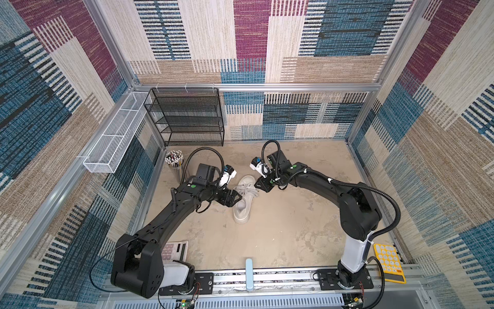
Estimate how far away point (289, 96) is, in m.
1.04
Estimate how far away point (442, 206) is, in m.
0.67
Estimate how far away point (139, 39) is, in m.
0.80
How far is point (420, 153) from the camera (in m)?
0.75
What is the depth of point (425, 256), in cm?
75.2
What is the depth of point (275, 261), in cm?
80.1
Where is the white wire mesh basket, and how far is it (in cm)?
(108, 151), 72.9 cm
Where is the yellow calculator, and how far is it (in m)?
(388, 253), 0.804 m
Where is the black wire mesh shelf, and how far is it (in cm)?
(181, 115), 110.5 cm
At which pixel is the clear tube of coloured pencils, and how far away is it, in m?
(175, 159), 0.905 m
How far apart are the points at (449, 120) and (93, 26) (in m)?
1.29
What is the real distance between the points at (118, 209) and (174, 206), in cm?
48.6
